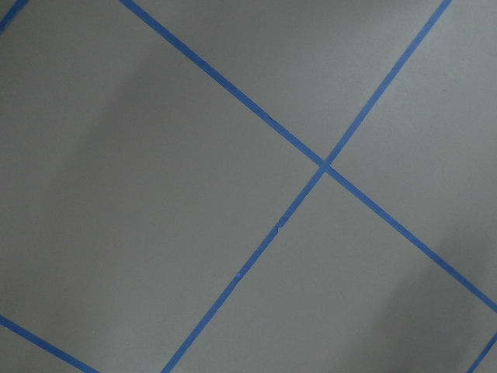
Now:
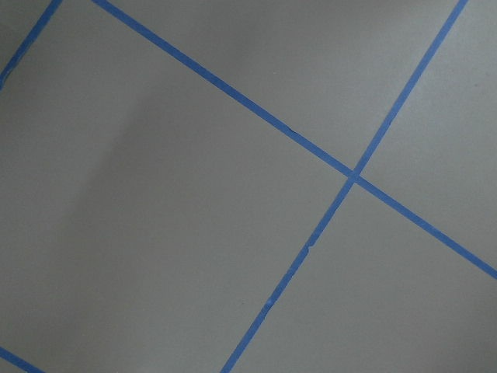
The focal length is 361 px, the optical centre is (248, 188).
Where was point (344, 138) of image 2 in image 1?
[319, 130]
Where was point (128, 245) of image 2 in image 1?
[109, 216]
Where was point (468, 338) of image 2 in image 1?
[411, 316]
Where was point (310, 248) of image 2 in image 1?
[279, 229]
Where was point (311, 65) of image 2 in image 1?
[295, 58]
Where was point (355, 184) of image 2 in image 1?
[325, 173]
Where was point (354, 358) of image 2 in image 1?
[310, 328]
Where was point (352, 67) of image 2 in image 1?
[333, 63]
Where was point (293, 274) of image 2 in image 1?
[262, 252]
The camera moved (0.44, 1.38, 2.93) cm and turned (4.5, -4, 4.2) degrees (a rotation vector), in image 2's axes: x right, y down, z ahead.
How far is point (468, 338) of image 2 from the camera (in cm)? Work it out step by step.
In image 1: (411, 316)
Lens distortion: small
With the camera's turn undone = (411, 316) rotated by (-4.5, 4, -4.2) degrees = (459, 340)
Parallax in x = 459 - 468 = -9 px, too small to triangulate
Depth by eye: about 46.8 cm
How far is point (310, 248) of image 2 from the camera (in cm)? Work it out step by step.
In image 1: (279, 229)
Lens distortion: small
With the camera's turn undone = (279, 229) rotated by (-4.5, 4, -4.2) degrees = (309, 255)
Parallax in y = 255 - 248 = 7 px, too small to triangulate
Depth by eye: about 44.3 cm
